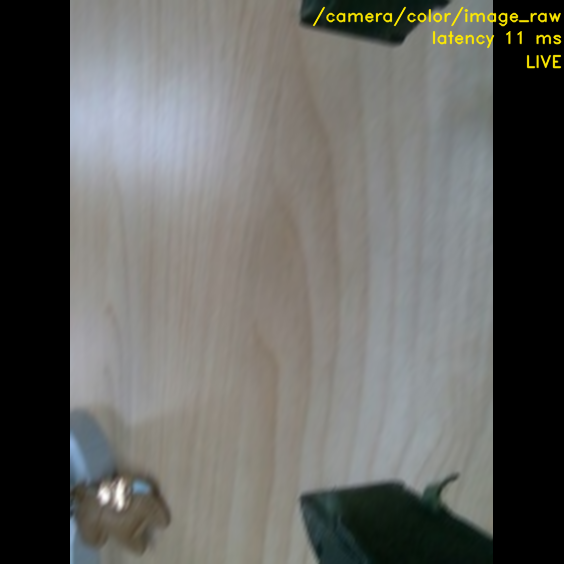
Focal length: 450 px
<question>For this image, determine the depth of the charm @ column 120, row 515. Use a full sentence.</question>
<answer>The image puts the charm @ column 120, row 515 at a depth of 0.219 metres.</answer>
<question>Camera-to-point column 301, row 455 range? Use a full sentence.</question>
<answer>Measured from the camera, point column 301, row 455 is 0.163 metres away.</answer>
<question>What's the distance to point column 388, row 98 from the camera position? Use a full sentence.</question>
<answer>In camera coordinates, point column 388, row 98 has a depth of 0.133 metres.</answer>
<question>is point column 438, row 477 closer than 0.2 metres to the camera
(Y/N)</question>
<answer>Y</answer>
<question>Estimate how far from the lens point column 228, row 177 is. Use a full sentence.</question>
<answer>Point column 228, row 177 sits 0.173 metres from the camera.</answer>
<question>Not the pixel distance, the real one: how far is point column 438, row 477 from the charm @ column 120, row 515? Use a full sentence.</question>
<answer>The distance separating point column 438, row 477 and the charm @ column 120, row 515 is roughly 0.164 metres.</answer>
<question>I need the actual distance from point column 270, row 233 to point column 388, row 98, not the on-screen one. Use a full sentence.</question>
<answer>The 3D distance between point column 270, row 233 and point column 388, row 98 comes to 0.059 metres.</answer>
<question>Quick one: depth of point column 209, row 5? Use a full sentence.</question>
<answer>The z-distance from the camera to point column 209, row 5 is 0.171 metres.</answer>
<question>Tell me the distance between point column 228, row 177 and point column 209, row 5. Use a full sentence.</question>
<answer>From point column 228, row 177 to point column 209, row 5 it is 0.064 metres.</answer>
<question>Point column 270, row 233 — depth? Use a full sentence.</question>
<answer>Point column 270, row 233 has a depth from the camera of 0.163 metres.</answer>
